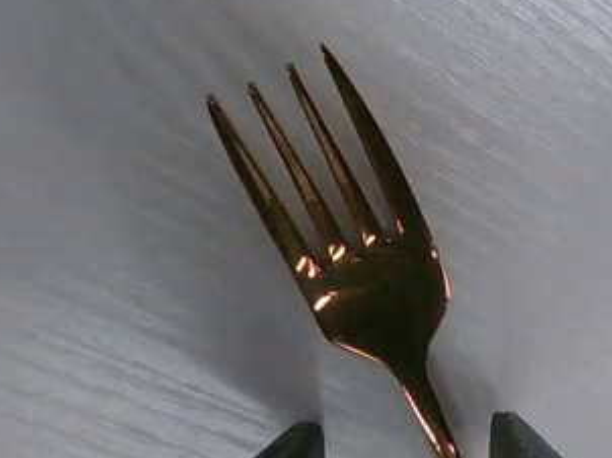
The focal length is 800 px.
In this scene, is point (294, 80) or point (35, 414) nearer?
point (294, 80)

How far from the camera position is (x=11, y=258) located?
0.434ft

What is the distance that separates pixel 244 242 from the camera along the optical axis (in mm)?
132

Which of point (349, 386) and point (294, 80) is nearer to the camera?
point (294, 80)

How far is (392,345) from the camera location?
137mm

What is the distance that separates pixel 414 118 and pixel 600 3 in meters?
0.033

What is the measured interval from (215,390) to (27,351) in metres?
0.032

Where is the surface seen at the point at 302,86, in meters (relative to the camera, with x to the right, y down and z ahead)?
(0.000, -0.021, 0.122)

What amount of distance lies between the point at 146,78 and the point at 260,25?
0.018 metres

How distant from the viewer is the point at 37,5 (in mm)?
117

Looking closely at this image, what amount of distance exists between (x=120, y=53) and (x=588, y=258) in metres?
0.082

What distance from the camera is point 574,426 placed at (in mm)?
149

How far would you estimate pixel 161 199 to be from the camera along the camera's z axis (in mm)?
129

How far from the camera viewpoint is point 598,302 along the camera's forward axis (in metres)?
0.138

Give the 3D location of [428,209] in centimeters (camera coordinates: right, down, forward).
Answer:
(2.0, -0.3, 13.0)

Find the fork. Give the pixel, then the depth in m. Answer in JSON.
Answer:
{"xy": [371, 282], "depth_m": 0.132}

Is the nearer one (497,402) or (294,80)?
(294,80)

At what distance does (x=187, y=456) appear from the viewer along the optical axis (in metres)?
0.149
